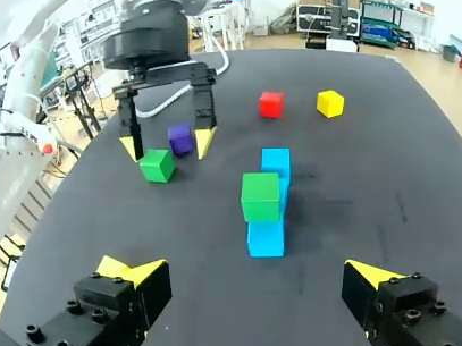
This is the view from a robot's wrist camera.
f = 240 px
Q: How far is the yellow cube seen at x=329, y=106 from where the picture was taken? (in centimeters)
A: 34.4 centimeters, roughly.
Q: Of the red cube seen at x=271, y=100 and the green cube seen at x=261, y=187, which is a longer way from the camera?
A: I think the red cube.
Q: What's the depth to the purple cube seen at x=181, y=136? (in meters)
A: 0.299 meters, roughly.
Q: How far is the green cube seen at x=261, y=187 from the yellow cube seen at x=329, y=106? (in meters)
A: Approximately 0.219 meters.
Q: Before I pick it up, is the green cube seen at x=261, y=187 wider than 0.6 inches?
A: yes
